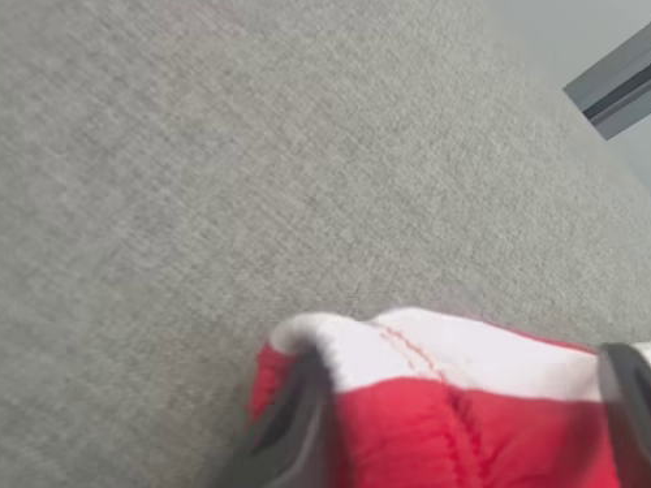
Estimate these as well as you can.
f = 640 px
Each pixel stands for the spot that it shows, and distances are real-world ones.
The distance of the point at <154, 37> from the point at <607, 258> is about 0.168 meters.
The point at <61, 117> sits 0.130 meters from the camera.
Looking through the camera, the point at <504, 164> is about 0.215 meters away.
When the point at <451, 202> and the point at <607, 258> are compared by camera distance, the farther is the point at <607, 258>.
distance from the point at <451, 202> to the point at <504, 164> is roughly 0.043 meters
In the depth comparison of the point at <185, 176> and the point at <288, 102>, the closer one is the point at <185, 176>.
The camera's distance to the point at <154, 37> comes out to 0.151 meters.
